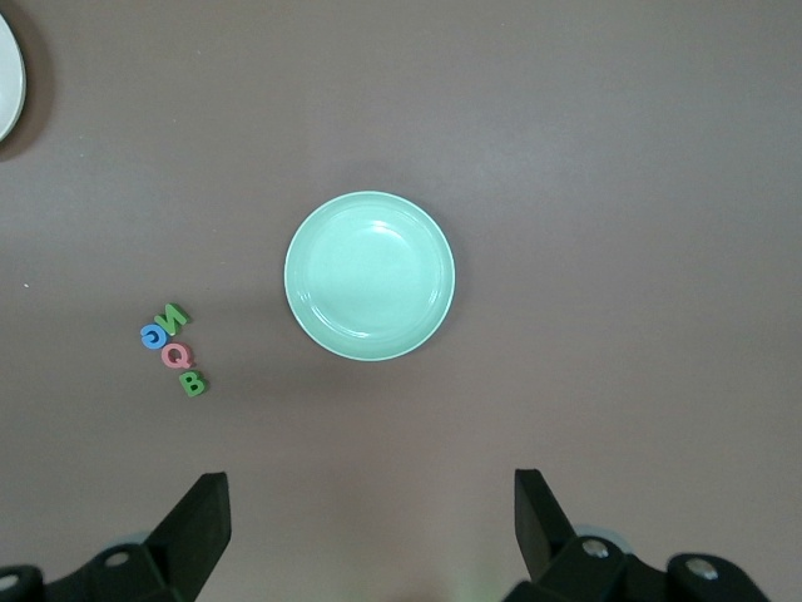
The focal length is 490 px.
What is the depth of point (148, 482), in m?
0.637
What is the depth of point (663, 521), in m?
0.640
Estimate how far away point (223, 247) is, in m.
0.585
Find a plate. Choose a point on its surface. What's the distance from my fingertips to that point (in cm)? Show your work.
Where the fingertips would meet: pixel (371, 479), depth: about 16.4 cm
Plate: pixel (369, 269), depth: about 58.5 cm
Forward = object depth - fingertip depth = 58.5 - 16.4 = 42.1 cm
Right of the fingertips: about -3.1 cm
Down from the fingertips: about -10.1 cm
Straight-line distance = sqrt(forward^2 + right^2 + down^2) = sqrt(42.1^2 + (-3.1)^2 + (-10.1)^2) = 43.4 cm
